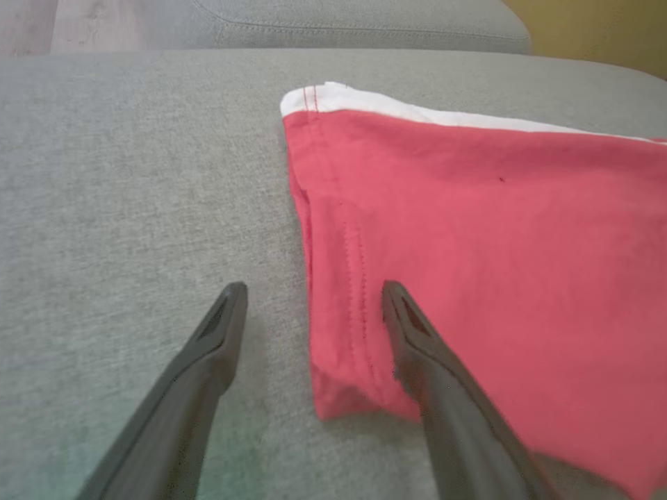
For this image, determine the depth of the surface at [465, 119]. Tell me briefly. Depth: 181 mm.
Quick one: depth of the surface at [287, 108]? Tell me briefly. Depth: 161 mm.
Is the surface at [570, 162] farther from the camera than the surface at [97, 313]? Answer yes or no. Yes.
what depth is the surface at [652, 420] at
Tell me briefly. Looks like 102 mm.
